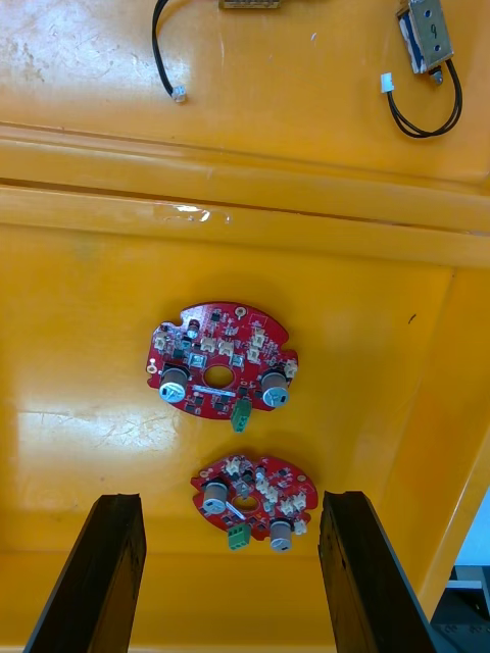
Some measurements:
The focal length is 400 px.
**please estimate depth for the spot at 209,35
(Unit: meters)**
0.193 meters.

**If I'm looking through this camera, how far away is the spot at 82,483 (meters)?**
0.292 meters.

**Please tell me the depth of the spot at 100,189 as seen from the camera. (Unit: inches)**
6.2 inches.

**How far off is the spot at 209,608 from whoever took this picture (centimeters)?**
29.6 centimeters.

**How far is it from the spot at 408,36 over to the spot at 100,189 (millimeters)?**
167 millimeters.

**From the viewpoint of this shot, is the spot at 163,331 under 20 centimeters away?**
No.

